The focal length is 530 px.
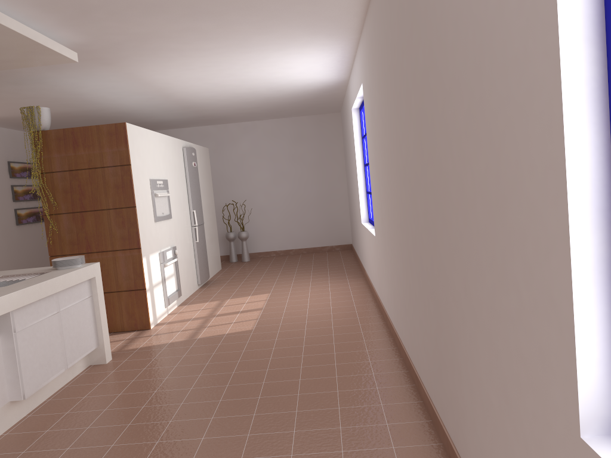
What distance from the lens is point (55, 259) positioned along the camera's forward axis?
13.3 feet

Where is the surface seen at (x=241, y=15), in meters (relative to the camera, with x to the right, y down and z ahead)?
(-0.46, -1.52, 3.77)

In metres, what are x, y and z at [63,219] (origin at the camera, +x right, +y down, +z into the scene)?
(-2.32, -0.09, 5.08)

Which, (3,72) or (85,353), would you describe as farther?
(3,72)

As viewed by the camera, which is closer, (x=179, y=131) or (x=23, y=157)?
(x=23, y=157)

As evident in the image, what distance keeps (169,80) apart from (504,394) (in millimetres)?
5037

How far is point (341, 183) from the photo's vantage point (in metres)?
9.66

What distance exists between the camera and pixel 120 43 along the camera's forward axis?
416 cm

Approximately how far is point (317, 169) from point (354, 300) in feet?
14.7

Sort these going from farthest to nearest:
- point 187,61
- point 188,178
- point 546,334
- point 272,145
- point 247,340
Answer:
point 272,145 > point 188,178 > point 187,61 > point 247,340 > point 546,334

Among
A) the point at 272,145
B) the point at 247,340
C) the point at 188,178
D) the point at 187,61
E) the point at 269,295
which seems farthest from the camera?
the point at 272,145

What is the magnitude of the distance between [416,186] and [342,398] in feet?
4.38

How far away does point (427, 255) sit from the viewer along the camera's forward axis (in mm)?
2457

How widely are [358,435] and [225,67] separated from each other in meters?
3.90

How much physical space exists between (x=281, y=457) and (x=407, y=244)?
4.38 feet

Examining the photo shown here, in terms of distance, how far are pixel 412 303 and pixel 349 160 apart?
208 inches

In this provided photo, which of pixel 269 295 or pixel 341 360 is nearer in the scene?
pixel 341 360

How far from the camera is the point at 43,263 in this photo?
8455 millimetres

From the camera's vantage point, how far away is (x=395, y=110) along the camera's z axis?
3.01 m

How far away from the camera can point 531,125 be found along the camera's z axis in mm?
1132

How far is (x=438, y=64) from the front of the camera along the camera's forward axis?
1.91 meters

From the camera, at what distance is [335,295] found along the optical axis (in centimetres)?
590

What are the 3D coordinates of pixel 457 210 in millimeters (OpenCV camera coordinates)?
(525, -65, 1823)
